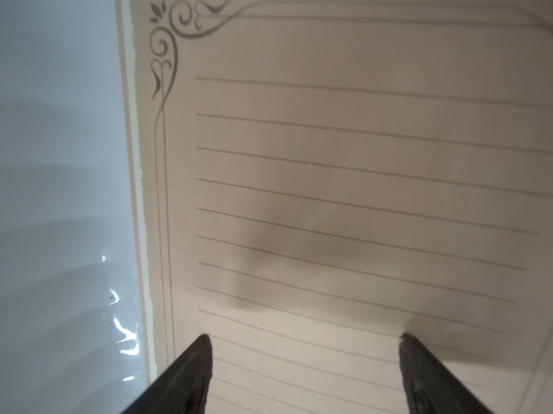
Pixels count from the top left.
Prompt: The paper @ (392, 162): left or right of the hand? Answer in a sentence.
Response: For the paper, it's right.

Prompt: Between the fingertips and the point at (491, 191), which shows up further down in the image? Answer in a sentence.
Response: In the image, the fingertips appear further down.

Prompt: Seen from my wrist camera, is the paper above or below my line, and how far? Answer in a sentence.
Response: You need 6.6 centimetres up.

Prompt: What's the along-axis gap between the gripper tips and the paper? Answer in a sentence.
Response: It's 1.7 centimetres.

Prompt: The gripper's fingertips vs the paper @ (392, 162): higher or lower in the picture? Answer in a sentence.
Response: The gripper's fingertips are lower in the picture.

